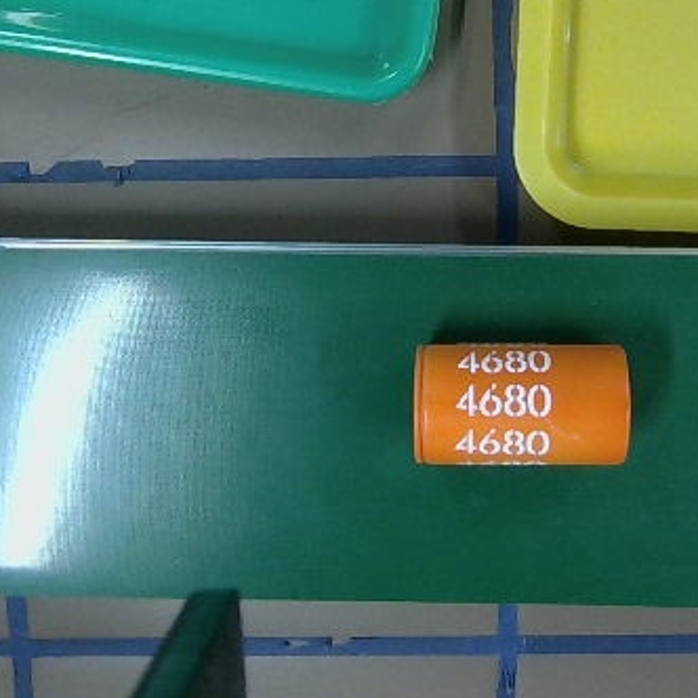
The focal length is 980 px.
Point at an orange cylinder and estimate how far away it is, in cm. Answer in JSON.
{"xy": [501, 402], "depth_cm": 36.6}
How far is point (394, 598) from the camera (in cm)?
40.8
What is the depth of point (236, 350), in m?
0.397
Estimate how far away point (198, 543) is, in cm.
40.6
